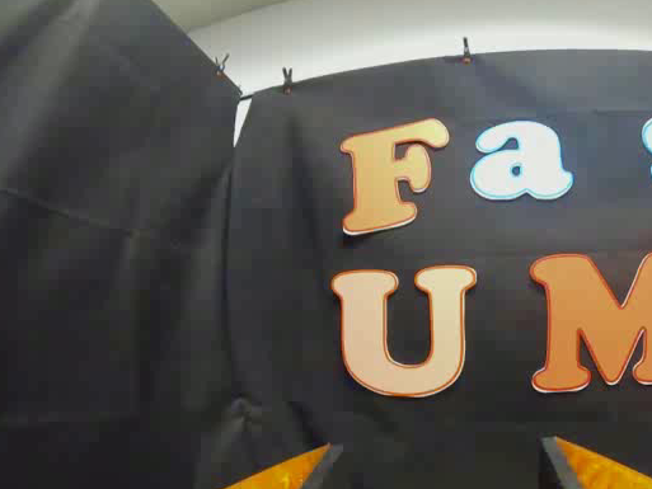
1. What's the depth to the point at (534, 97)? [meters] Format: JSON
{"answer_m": 0.914}
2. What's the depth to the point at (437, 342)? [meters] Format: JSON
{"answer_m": 0.808}
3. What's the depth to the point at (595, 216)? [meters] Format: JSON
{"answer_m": 0.728}
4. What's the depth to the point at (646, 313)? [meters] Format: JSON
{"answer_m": 0.608}
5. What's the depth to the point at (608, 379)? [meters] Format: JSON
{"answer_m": 0.607}
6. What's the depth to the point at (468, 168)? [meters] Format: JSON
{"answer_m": 0.918}
